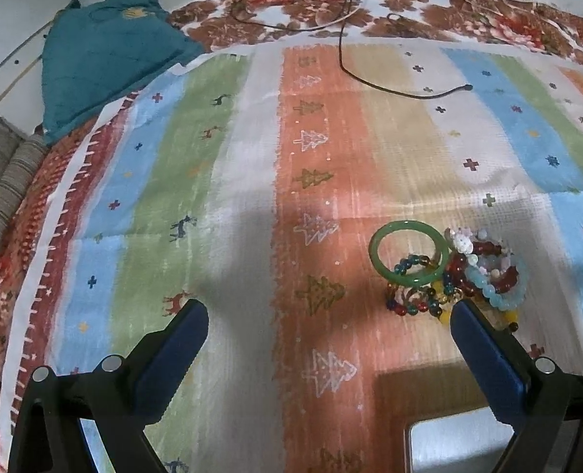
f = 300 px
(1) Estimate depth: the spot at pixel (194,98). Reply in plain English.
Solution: Somewhere near 44.8 centimeters.
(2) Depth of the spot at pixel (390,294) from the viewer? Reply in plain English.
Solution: Around 24.6 centimeters.
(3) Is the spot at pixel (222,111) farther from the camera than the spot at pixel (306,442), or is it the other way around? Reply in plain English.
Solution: I'd go with the spot at pixel (222,111).
